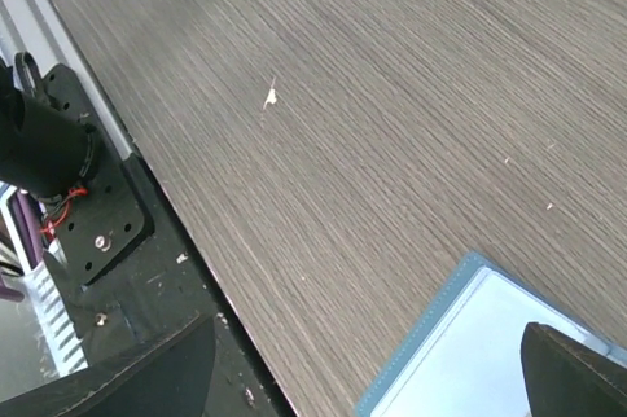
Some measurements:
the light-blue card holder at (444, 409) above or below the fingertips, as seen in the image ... below
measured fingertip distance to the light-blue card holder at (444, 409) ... 0.126 metres
